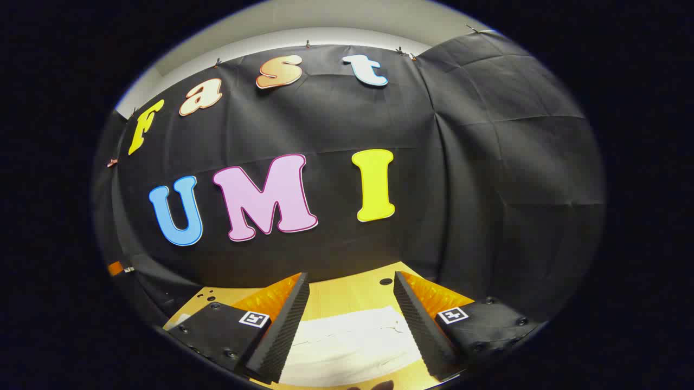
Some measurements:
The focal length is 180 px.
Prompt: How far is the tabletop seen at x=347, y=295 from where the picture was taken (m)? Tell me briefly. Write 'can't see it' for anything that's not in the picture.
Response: In this image, the depth of the tabletop seen at x=347, y=295 is roughly 0.598 metres.

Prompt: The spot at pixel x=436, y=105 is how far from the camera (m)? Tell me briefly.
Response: The estimated depth of the spot at pixel x=436, y=105 from the camera is 0.692 metres.

